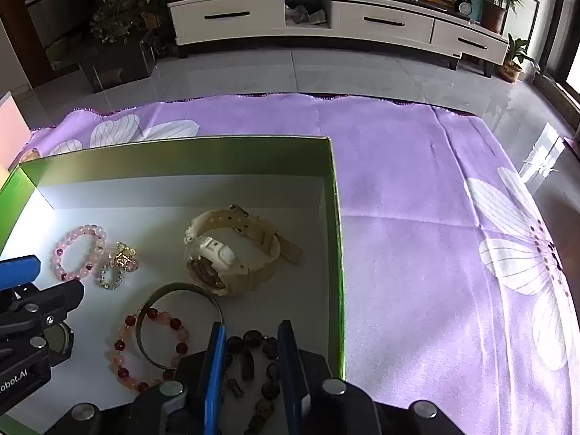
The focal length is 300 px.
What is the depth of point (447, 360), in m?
0.17
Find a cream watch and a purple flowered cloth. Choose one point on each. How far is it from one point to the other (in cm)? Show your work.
Cream watch: pixel (214, 264), depth ≈ 17.6 cm
Purple flowered cloth: pixel (459, 312), depth ≈ 18.2 cm
Gap in the image plane ≈ 18.1 cm
Depth gap = 18.2 − 17.6 = 0.6 cm
Straight-line distance = √(gap in the image plane² + depth gap²) = √(18.1² + 0.6²) = 18.1 cm
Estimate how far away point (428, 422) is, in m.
0.06
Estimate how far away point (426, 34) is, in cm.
113.0
